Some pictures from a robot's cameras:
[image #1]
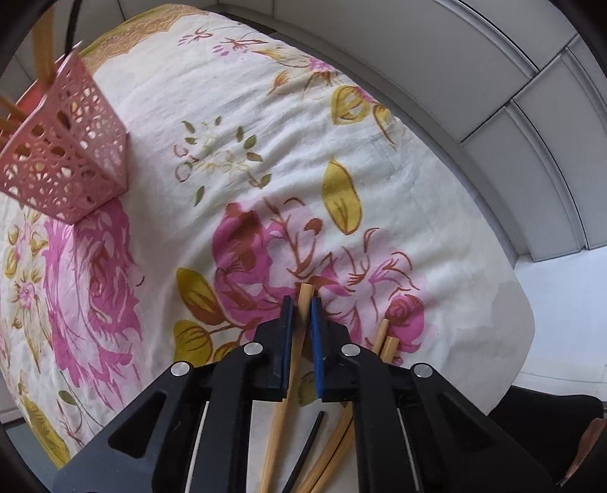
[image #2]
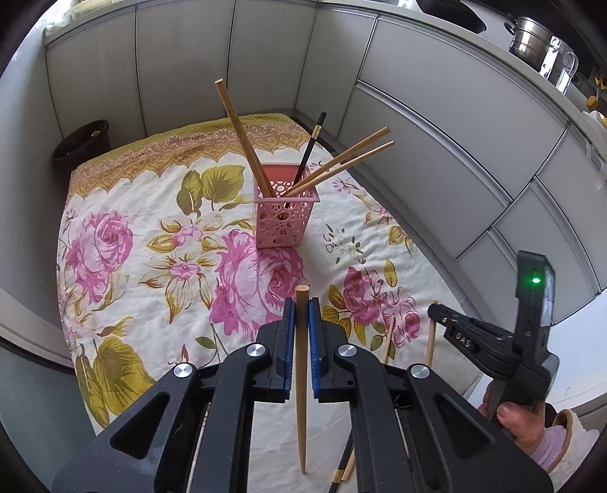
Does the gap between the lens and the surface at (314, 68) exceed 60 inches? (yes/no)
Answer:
No
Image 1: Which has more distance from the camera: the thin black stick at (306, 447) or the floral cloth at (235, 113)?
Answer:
The floral cloth
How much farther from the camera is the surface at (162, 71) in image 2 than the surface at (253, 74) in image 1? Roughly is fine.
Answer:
18 inches
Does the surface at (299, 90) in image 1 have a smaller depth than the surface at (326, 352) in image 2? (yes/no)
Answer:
No
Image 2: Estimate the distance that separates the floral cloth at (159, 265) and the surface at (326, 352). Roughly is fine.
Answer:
12 inches
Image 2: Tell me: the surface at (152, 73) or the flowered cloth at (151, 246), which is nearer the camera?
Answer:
The flowered cloth at (151, 246)
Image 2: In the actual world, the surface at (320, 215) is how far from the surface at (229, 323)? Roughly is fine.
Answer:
9 inches
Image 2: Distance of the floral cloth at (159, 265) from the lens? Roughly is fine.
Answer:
11 inches
